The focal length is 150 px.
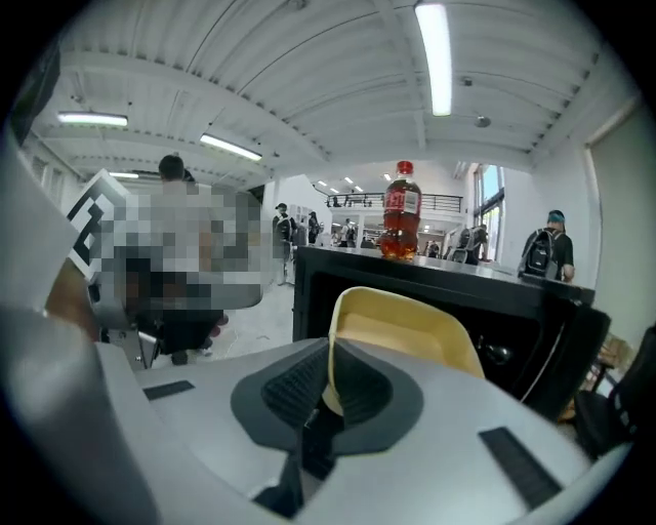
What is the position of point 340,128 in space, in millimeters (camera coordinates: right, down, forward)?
(162, -2107, 2006)

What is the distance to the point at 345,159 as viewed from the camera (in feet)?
8.889

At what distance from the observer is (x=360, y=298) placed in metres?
0.149

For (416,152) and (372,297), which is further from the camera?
(416,152)

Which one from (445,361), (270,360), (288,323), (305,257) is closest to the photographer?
(270,360)

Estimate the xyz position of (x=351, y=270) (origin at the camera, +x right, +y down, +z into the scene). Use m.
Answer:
(0.026, 0.011, 0.195)

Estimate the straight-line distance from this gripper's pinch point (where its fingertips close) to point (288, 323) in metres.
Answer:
1.911

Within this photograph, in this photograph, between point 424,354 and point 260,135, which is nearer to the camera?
point 424,354

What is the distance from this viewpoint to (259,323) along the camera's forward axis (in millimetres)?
1712

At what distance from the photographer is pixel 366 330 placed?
0.479 ft

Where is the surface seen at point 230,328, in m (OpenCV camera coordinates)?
(-1.152, 0.769, 1.513)

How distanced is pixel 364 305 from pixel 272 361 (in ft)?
0.342

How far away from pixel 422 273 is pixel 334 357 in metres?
0.123

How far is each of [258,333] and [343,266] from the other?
5.715 feet

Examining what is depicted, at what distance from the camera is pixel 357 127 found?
6.347 ft

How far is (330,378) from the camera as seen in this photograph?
95mm

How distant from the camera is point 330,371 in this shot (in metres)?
0.097

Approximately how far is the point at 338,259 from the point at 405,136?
288.7 centimetres

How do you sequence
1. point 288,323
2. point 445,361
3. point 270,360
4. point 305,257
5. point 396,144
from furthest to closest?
point 396,144
point 288,323
point 305,257
point 445,361
point 270,360

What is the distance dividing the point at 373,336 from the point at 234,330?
189.3 cm

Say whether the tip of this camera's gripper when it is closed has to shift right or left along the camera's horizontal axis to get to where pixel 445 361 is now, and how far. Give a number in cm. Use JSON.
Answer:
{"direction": "right", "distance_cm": 13.5}

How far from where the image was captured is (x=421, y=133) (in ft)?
5.091

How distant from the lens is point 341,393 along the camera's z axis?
0.286ft

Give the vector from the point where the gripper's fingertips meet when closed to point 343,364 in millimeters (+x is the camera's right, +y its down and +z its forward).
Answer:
(15, 13, -18)

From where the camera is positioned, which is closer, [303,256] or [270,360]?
[270,360]

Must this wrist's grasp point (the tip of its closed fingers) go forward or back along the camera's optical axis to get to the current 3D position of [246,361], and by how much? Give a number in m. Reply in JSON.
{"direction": "back", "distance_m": 0.040}

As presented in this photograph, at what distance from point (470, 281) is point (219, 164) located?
4.895m
